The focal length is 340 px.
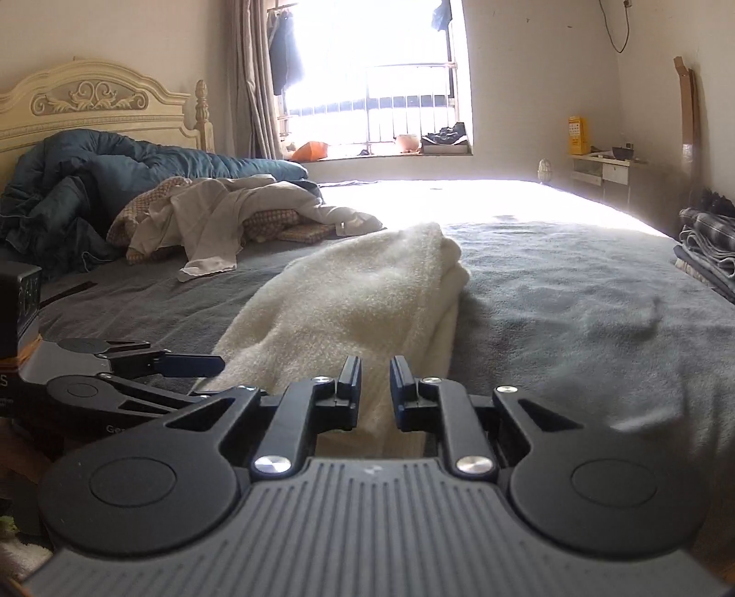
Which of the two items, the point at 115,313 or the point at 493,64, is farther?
the point at 493,64

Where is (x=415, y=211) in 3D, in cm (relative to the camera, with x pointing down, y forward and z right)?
(-19.7, 92.4, 11.8)

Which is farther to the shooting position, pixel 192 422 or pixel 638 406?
pixel 638 406

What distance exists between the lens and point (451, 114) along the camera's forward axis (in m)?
2.870

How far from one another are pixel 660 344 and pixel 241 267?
62.1cm

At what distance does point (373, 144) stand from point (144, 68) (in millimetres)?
2185

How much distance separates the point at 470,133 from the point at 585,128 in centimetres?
88.3

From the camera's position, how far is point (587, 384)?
227 millimetres

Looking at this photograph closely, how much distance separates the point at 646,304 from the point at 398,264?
12.25 inches

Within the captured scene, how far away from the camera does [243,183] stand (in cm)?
78.9

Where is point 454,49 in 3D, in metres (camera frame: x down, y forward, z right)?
(-2.124, 2.523, 0.735)

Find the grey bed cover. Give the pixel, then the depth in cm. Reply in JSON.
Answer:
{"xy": [574, 299], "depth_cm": 36.0}

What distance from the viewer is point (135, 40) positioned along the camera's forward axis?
120.7 cm

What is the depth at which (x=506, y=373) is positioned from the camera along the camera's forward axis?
0.260 m

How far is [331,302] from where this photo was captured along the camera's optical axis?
27.1 cm

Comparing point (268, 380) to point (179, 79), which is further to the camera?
point (179, 79)

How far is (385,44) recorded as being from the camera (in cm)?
261.5

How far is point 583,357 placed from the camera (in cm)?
25.5
